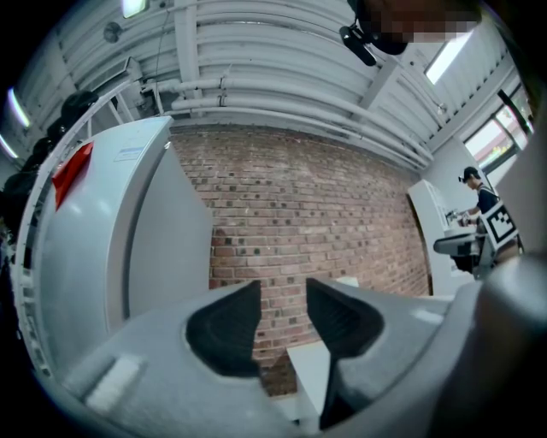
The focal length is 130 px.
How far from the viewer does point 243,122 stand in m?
1.12

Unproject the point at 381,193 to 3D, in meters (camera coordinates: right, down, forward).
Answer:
(1.054, -0.224, 1.151)

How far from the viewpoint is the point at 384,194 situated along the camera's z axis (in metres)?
1.16

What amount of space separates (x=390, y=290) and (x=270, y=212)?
1129 mm

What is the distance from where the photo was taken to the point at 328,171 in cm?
107.2

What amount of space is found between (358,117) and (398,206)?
3.747 ft

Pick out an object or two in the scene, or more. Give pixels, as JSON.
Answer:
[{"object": "person", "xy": [479, 192]}]

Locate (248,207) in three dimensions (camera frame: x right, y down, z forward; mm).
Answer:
(-203, -48, 790)

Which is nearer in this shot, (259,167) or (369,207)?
(259,167)

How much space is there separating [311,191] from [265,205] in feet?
1.21

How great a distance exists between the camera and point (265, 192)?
855 mm

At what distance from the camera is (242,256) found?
2.214ft

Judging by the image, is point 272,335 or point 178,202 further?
point 272,335

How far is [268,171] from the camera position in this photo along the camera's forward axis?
0.93 m

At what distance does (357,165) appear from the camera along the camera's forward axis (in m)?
1.23

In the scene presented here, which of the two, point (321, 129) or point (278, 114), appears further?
point (321, 129)

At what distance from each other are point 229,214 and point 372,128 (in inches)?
68.64

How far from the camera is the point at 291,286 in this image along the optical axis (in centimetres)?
66.5
